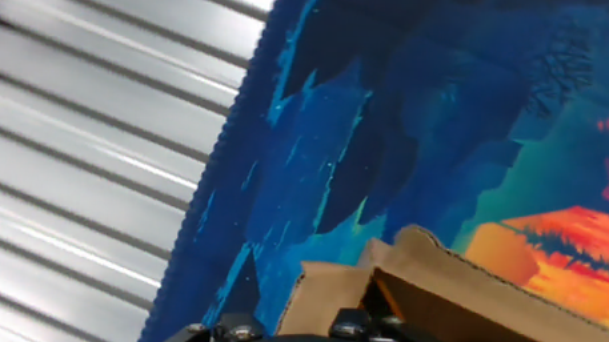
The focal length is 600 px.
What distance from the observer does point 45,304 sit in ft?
1.53

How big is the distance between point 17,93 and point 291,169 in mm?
227

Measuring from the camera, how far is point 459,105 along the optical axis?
1.491 feet

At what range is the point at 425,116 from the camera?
0.46 meters

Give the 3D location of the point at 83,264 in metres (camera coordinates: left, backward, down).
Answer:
(0.171, -0.467, 0.072)

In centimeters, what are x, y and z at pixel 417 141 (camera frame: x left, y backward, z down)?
(-8.6, -45.5, -2.2)

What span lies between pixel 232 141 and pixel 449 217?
0.572 feet

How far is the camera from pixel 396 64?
460mm

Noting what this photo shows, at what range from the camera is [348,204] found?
1.494ft

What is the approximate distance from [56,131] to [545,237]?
38.2cm

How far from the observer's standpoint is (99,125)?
47.2 cm

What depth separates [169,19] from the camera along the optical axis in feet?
1.56

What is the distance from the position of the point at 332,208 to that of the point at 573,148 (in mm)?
183

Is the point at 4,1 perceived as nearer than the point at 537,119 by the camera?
No

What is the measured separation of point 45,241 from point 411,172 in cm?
28.7

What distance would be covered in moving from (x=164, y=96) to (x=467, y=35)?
237mm

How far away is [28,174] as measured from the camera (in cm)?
47.4

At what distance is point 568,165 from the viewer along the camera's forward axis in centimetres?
44.6

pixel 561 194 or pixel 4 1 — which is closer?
pixel 561 194

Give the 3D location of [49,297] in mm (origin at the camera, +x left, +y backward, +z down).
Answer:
(197, -467, 98)
